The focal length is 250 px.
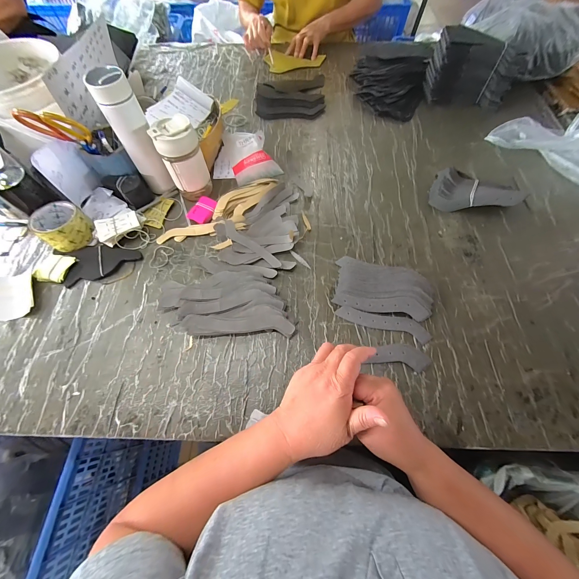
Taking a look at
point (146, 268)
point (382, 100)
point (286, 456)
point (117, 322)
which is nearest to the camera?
point (286, 456)

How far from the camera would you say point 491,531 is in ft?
0.826

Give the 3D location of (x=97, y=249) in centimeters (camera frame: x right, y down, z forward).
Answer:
(-40.0, -8.3, 52.7)

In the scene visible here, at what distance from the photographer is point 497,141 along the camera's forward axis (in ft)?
1.993

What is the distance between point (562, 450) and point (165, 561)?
0.521m

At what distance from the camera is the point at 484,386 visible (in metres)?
0.404

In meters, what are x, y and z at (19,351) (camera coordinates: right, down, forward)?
(-0.472, 0.109, 0.442)

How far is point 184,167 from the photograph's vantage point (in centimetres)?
52.0

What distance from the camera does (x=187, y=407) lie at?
1.315 feet

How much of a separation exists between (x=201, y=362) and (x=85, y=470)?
0.442 metres

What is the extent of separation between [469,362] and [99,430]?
1.972 feet

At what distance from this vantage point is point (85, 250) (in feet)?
1.746

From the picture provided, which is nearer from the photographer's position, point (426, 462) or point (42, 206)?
point (426, 462)

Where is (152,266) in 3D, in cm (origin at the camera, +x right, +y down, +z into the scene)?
(-28.3, -4.8, 52.0)

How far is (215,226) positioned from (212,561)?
19.83 inches

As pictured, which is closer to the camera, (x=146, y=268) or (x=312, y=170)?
(x=146, y=268)

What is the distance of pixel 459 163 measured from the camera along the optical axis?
657 millimetres

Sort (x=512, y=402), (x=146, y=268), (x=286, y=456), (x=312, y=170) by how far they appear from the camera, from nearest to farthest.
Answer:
(x=286, y=456), (x=512, y=402), (x=146, y=268), (x=312, y=170)

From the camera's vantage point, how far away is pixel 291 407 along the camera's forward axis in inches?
11.23

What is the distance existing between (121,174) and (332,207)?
0.477 metres

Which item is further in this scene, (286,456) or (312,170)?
(312,170)

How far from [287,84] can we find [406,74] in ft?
1.151

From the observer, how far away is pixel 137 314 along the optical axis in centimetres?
47.5
